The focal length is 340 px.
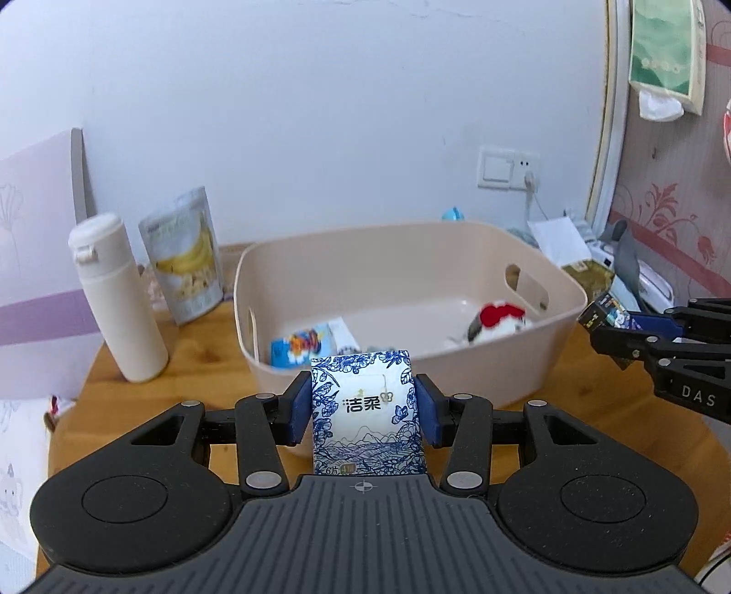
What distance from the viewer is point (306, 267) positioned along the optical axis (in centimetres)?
35.7

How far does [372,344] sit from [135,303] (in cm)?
25.3

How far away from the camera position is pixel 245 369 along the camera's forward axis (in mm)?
339

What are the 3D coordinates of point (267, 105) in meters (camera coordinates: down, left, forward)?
(-0.322, 0.160, 0.484)

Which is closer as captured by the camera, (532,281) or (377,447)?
(377,447)

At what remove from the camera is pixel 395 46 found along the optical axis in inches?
18.62

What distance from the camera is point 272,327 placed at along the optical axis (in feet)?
1.206

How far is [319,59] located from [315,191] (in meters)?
0.241

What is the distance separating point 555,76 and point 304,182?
1.993ft

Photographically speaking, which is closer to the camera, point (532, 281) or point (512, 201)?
point (532, 281)

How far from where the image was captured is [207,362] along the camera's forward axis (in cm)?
34.3

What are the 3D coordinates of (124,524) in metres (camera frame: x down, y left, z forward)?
(0.040, 0.042, 0.039)

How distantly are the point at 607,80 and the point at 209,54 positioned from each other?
89.5cm

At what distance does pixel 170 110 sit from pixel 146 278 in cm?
28.9

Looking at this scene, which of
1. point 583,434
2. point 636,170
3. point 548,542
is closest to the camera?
point 548,542

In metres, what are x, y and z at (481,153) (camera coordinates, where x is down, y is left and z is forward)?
(-0.296, -0.239, 0.621)

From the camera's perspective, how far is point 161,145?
0.465 metres

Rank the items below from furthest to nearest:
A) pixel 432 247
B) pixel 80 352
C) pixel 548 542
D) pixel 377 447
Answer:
pixel 80 352, pixel 432 247, pixel 377 447, pixel 548 542

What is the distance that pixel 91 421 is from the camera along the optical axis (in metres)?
0.254

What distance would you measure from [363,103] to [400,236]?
0.309 m

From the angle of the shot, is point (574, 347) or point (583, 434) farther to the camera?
point (574, 347)

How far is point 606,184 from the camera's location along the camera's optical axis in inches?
27.23

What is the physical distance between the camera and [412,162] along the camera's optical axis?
0.602m
